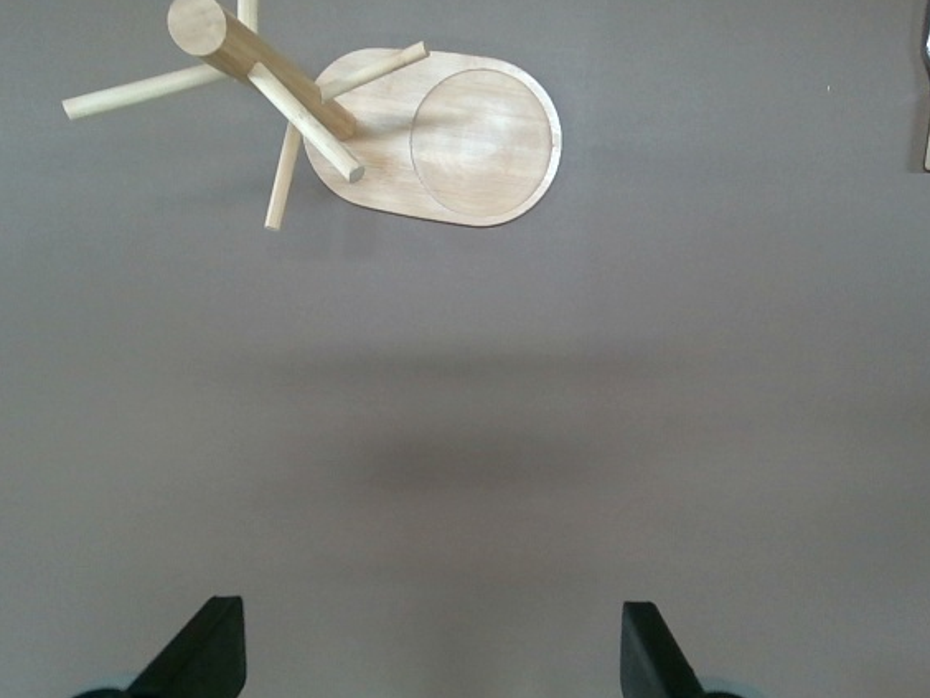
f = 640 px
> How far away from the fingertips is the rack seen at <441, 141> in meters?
0.447 metres.
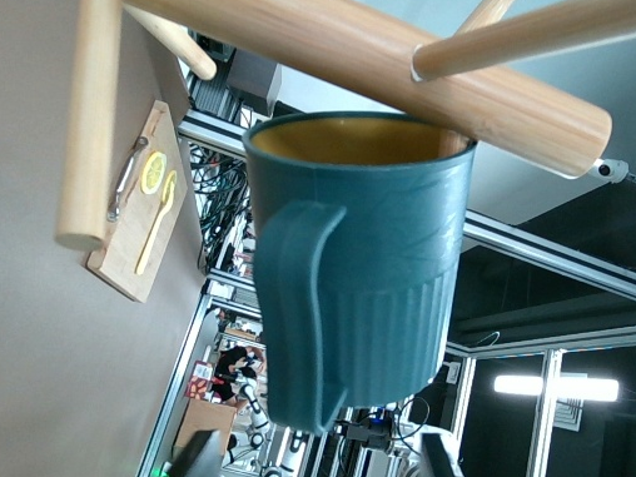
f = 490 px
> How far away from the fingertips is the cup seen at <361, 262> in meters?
0.067 metres.
